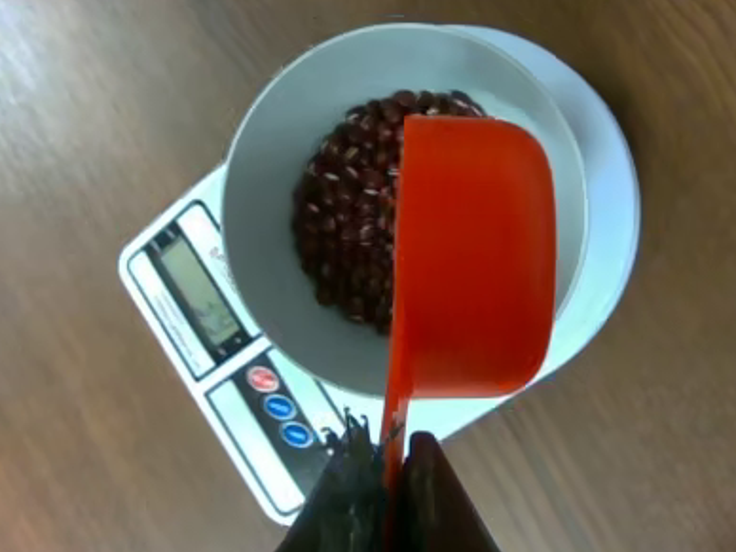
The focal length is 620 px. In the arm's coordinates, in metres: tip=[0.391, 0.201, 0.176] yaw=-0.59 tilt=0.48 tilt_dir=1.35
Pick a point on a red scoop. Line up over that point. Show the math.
Red scoop: at (473, 257)
Spot straight below the gripper: (477, 318)
Error right in the image ~ 0.011 m
Error up in the image ~ 0.032 m
Image right, in the arm's axes = (cos(yaw), sin(yaw)) = (cos(-0.59), sin(-0.59)) = (0.831, -0.556)
Image up, in the arm's axes = (-sin(yaw), cos(yaw)) = (0.556, 0.831)
Move = error right * image right + error up * image up = 0.011 * (0.831, -0.556) + 0.032 * (0.556, 0.831) = (0.027, 0.020) m
New position = tip + move = (0.391, 0.201) + (0.027, 0.020) = (0.418, 0.221) m
Distance to move = sqrt(0.027**2 + 0.020**2) = 0.034 m
Already lined up (within 0.02 m)? 0.034 >= 0.02, so no
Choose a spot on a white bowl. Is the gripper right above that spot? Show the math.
White bowl: at (262, 162)
Spot straight below the gripper: (477, 318)
Error right in the image ~ -0.073 m
Error up in the image ~ 0.063 m
Image right, in the arm's axes = (cos(yaw), sin(yaw)) = (cos(-0.59), sin(-0.59)) = (0.831, -0.556)
Image up, in the arm's axes = (-sin(yaw), cos(yaw)) = (0.556, 0.831)
Move = error right * image right + error up * image up = -0.073 * (0.831, -0.556) + 0.063 * (0.556, 0.831) = (-0.026, 0.093) m
New position = tip + move = (0.391, 0.201) + (-0.026, 0.093) = (0.365, 0.294) m
Distance to move = sqrt((-0.026)**2 + 0.093**2) = 0.097 m
Lined up (within 0.02 m)? 0.097 >= 0.02, so no
